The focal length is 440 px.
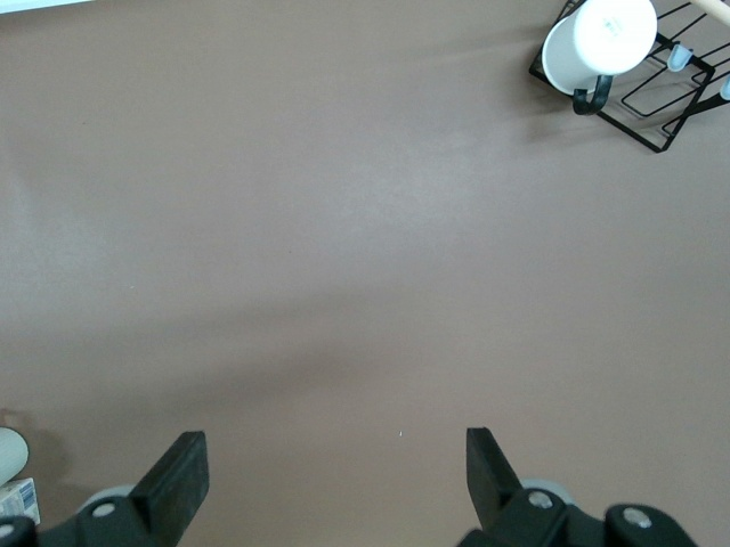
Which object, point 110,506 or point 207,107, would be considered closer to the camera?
point 110,506

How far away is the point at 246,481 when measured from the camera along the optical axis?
25.39 inches

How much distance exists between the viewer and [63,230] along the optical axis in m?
0.606

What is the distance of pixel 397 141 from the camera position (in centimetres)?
60.3

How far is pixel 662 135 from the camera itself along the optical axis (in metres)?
0.606

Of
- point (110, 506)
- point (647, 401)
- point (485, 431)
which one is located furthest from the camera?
point (647, 401)

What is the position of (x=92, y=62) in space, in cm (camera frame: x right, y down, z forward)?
(-36.9, -28.6, 58.6)

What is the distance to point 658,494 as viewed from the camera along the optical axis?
658 mm

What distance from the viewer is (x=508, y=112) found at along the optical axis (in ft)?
1.974

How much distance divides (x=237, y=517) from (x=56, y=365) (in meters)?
0.343

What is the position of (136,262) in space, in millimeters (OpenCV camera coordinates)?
(-323, -18, 612)

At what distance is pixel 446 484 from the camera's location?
2.137ft

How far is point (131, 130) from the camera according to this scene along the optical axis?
1.953 feet

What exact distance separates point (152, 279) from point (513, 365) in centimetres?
52.8

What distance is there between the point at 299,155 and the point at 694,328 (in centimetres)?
61.8

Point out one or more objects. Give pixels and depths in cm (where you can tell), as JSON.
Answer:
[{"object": "white cup", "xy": [600, 40], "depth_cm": 45.5}, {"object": "black wire rack", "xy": [667, 98]}]

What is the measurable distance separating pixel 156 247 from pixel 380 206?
0.316 metres

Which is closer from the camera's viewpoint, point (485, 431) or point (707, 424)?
point (485, 431)
